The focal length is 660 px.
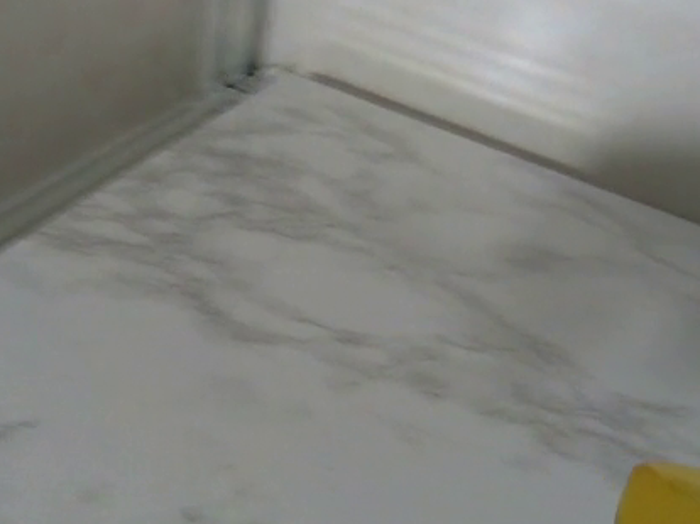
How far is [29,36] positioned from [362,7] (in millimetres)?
236

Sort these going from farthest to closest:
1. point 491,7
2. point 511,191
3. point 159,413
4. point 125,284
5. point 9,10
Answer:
point 491,7 > point 511,191 > point 9,10 > point 125,284 > point 159,413

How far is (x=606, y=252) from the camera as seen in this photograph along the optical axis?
382 millimetres

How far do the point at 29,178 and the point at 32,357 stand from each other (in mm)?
188

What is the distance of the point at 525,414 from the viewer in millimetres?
272

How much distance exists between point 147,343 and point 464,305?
148mm

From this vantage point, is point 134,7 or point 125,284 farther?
point 134,7

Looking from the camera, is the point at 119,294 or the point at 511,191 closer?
the point at 119,294

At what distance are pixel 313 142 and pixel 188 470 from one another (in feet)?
0.799

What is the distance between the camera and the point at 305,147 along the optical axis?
405mm

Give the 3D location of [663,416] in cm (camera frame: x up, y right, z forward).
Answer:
(-6.5, 13.1, 28.9)

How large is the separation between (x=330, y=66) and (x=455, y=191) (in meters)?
0.177

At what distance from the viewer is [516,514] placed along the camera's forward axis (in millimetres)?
234

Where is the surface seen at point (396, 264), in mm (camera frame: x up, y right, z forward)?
(-1, 22, 332)

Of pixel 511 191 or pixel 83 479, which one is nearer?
pixel 83 479

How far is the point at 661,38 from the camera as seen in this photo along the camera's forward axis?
16.49 inches

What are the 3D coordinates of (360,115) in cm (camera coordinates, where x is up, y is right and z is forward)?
(9.8, 0.7, 45.2)

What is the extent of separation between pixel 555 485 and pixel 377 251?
14.0 cm

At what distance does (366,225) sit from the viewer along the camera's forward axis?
0.353 meters

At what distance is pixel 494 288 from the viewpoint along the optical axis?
33.4cm

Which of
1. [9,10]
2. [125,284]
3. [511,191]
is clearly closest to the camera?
[125,284]

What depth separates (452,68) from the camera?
479 mm

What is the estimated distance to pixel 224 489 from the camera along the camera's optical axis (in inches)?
8.48
